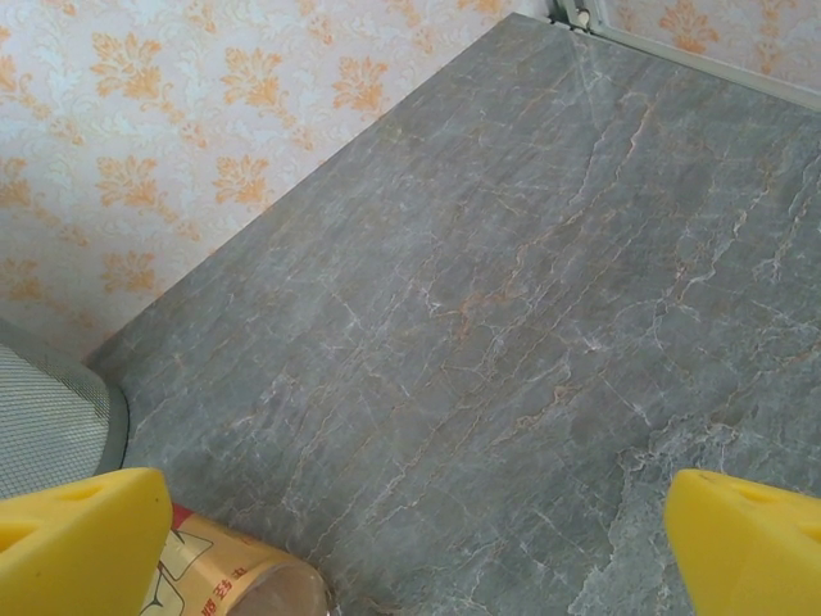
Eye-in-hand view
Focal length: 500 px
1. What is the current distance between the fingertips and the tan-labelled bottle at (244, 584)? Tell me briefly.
Right now, the tan-labelled bottle at (244, 584) is 0.148 m from the gripper tips.
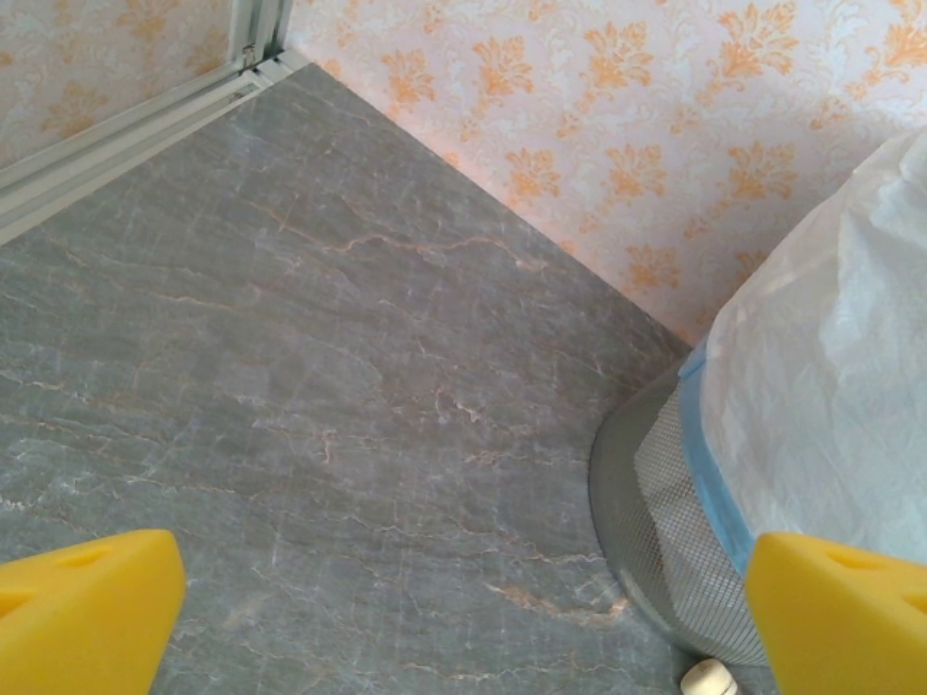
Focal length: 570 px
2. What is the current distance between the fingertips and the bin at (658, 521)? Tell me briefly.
Right now, the bin at (658, 521) is 0.304 m from the gripper tips.
